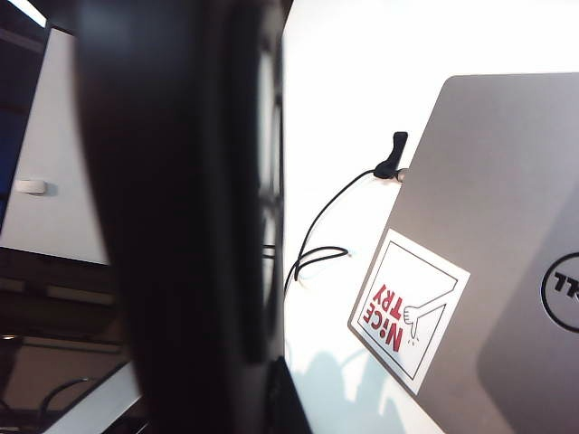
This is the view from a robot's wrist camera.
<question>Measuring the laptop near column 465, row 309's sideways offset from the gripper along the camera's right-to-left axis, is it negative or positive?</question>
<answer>negative</answer>
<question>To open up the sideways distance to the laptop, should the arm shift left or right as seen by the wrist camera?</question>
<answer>left</answer>
